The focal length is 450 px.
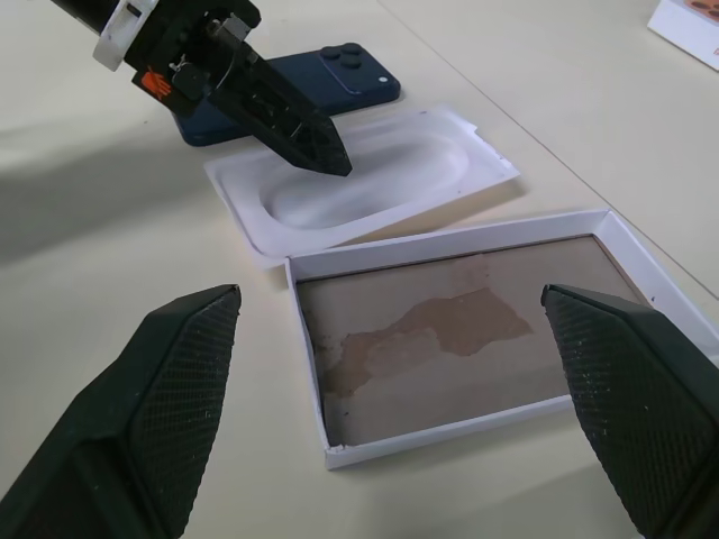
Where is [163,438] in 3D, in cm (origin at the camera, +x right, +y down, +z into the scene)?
(-2.7, 2.5, 6.4)

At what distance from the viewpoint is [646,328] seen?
0.234ft

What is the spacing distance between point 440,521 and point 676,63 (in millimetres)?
447

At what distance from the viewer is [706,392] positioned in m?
0.059

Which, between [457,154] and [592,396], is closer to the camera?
[592,396]

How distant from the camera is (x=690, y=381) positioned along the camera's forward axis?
61mm

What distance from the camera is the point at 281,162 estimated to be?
0.271 m

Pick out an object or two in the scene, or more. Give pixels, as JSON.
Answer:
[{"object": "dark navy phone", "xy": [297, 85]}]

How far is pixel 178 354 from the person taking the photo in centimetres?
6.9

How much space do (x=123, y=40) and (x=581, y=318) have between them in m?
0.200

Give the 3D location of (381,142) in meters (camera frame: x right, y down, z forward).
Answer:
(0.019, -0.086, 0.298)

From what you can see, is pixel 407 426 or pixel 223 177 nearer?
pixel 407 426

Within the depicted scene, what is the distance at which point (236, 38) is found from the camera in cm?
20.2

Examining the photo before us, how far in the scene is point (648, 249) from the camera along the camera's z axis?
0.756ft

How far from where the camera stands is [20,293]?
8.61 inches

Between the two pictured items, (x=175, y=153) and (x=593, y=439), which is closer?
(x=593, y=439)

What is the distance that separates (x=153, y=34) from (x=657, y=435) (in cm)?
21.9

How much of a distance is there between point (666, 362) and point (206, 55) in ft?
0.689
